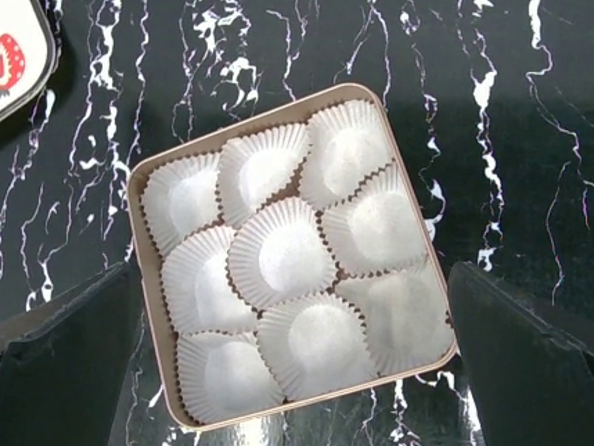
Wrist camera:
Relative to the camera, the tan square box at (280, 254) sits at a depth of 0.367 meters.
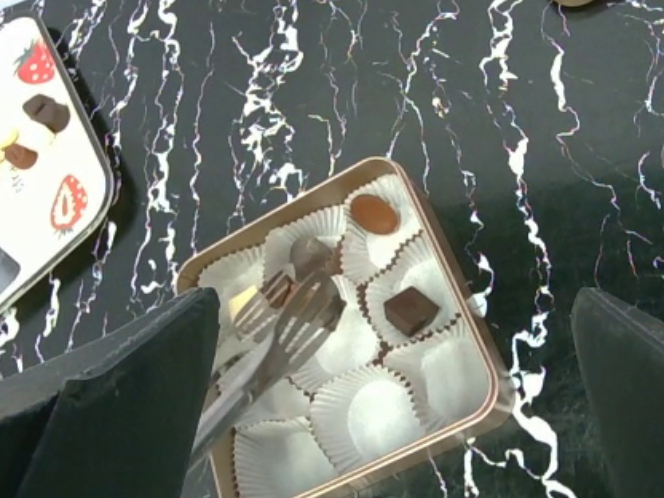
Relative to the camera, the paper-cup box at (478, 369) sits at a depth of 0.375 meters.
